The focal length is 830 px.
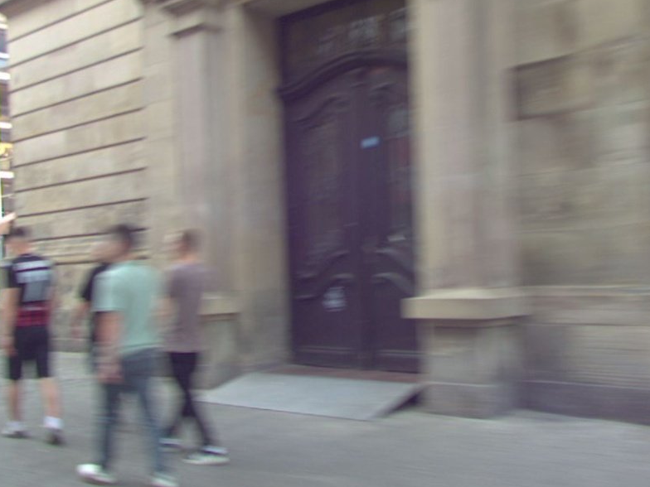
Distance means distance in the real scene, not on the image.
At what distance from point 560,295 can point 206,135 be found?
4.21m

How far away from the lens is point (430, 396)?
23.6 feet

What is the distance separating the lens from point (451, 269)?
6.88m

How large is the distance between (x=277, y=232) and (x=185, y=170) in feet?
4.98

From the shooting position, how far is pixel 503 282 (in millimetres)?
6861

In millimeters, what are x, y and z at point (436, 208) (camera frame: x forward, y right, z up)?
(7113, 964, 292)

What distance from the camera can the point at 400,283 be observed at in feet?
27.3

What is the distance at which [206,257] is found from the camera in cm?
605

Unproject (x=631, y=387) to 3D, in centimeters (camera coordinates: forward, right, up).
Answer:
(625, 236, -107)

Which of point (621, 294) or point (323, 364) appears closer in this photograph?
point (621, 294)

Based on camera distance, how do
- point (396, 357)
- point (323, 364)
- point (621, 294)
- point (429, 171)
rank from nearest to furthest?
point (621, 294) → point (429, 171) → point (396, 357) → point (323, 364)

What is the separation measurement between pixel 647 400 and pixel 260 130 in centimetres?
494

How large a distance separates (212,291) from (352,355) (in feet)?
9.91

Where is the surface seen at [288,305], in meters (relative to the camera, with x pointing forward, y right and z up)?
(9.27, -0.41, -0.68)

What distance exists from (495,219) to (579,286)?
863 mm

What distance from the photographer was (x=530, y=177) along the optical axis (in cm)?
695

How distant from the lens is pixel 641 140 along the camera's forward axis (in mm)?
6338

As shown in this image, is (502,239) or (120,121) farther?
(120,121)

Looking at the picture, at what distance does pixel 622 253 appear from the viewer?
21.0ft

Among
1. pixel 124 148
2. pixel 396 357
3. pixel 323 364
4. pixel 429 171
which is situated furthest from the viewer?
pixel 124 148

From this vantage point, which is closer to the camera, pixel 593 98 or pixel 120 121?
pixel 593 98

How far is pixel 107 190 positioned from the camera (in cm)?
1379

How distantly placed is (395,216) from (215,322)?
2.99m
